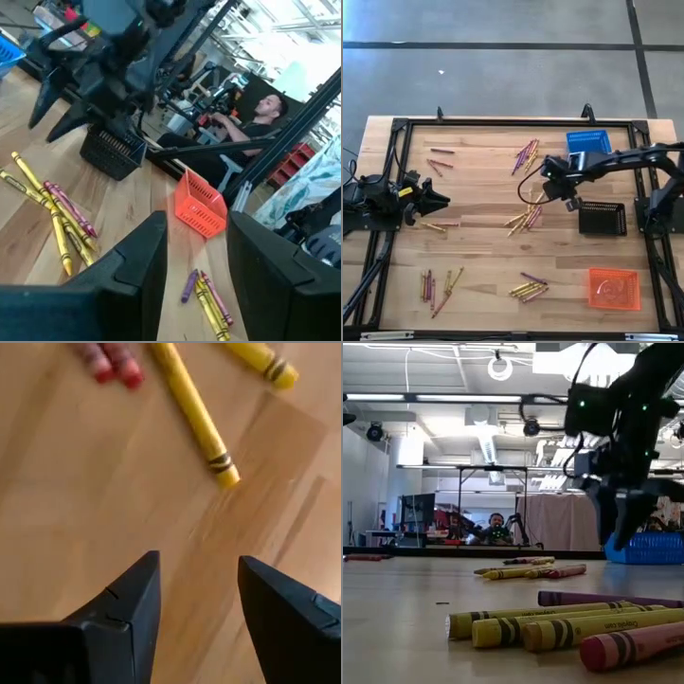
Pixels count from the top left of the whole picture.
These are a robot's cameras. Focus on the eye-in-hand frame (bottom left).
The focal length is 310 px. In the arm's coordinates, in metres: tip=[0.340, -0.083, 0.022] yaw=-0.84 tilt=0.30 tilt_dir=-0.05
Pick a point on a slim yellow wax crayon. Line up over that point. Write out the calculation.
Slim yellow wax crayon: at (193, 411)
Going straight down, the gripper lands at: (186, 545)
Gap right in the image ≈ 0.000 m
Gap up in the image ≈ 0.057 m
Image right, in the arm's axes = (cos(yaw), sin(yaw)) = (cos(-0.84), sin(-0.84)) = (0.667, -0.745)
Image up, in the arm's axes = (-sin(yaw), cos(yaw)) = (0.745, 0.667)
Move = gap right × image right + gap up × image up = 0.000 × (0.667, -0.745) + 0.057 × (0.745, 0.667) = (0.042, 0.038) m
New position = tip + move = (0.340, -0.083) + (0.042, 0.038) = (0.382, -0.045) m
Length of the move = √(0.042² + 0.038²) = 0.057 m
Already lined up (within 0.02 m)? 0.057 ≥ 0.02, so no
